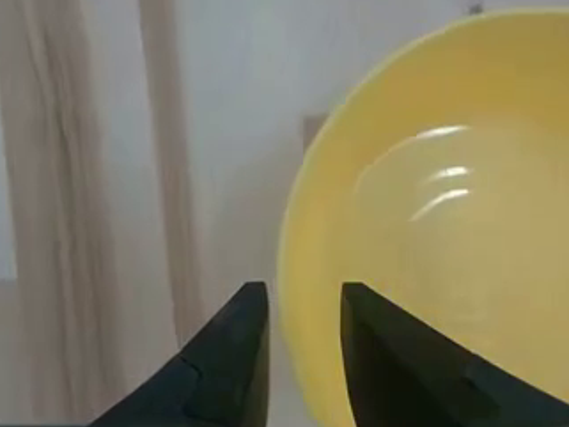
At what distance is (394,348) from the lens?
0.08 metres

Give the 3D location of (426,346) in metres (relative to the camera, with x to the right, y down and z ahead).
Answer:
(0.019, 0.018, 0.079)

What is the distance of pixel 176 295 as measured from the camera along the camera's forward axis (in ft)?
0.54

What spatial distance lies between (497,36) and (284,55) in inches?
2.40

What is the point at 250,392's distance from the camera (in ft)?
0.23

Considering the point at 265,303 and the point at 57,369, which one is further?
the point at 57,369

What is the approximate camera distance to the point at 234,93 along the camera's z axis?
16.7cm

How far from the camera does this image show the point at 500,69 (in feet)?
0.48

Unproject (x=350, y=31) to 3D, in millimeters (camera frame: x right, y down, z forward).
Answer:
(19, -54, 170)

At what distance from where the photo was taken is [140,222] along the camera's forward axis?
164 millimetres

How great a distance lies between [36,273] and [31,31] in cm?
7.1

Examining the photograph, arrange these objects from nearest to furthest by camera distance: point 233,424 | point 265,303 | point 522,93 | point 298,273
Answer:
point 233,424
point 265,303
point 298,273
point 522,93

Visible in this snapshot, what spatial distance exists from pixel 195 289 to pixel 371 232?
5.3cm

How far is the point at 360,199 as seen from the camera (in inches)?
6.46

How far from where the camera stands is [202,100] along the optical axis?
0.17 meters

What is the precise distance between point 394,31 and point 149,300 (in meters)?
0.11

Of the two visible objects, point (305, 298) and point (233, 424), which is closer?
point (233, 424)

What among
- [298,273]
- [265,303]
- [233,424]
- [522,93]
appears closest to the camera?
[233,424]

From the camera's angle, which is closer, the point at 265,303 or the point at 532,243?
the point at 265,303

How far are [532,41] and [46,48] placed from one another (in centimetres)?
13.0

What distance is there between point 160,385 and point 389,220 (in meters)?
0.11

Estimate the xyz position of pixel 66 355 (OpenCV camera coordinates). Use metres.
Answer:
(-0.063, 0.041, 0.162)

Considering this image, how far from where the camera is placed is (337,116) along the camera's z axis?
0.407 feet
